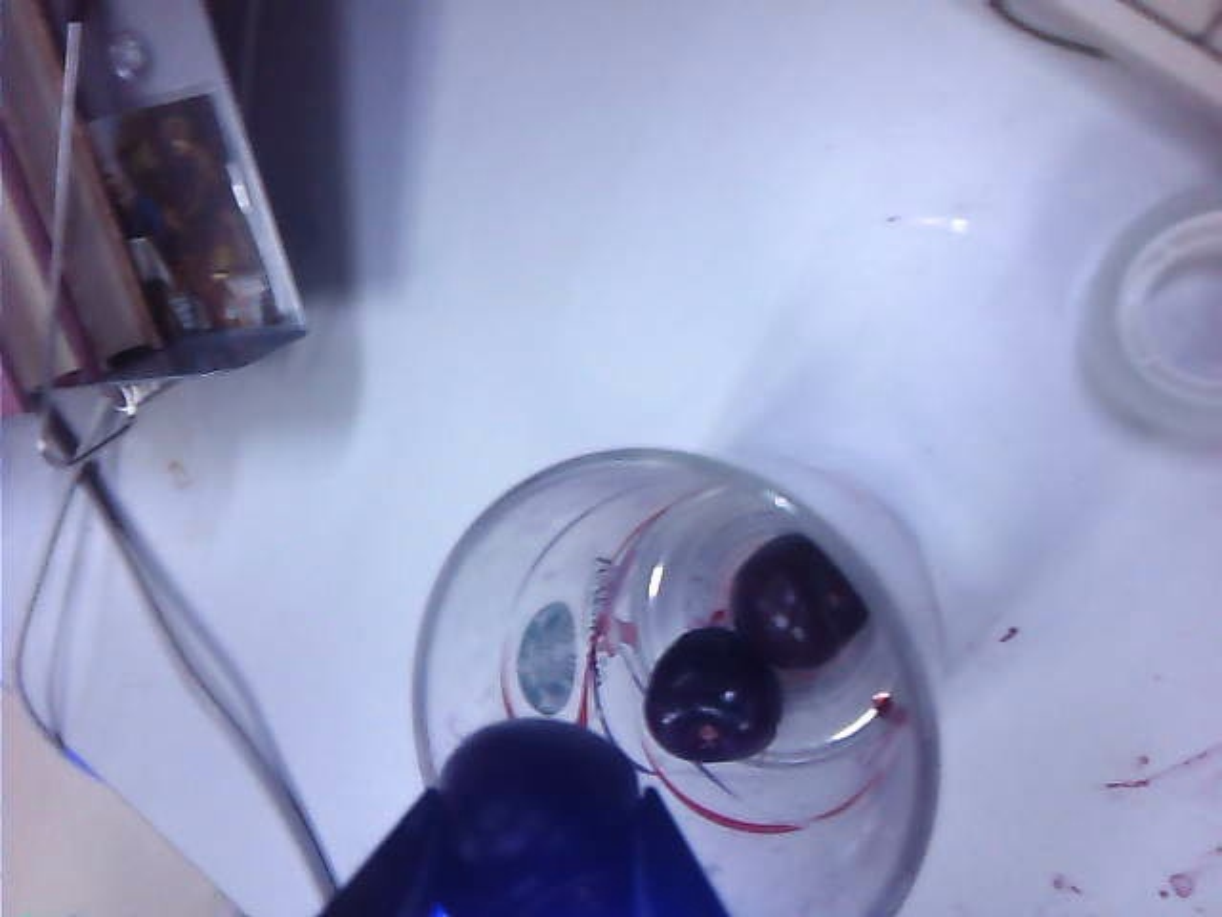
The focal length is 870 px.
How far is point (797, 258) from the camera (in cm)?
20.6
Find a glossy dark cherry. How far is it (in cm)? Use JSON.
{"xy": [795, 606], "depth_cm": 17.6}
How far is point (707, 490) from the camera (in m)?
0.203
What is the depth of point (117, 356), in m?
0.228
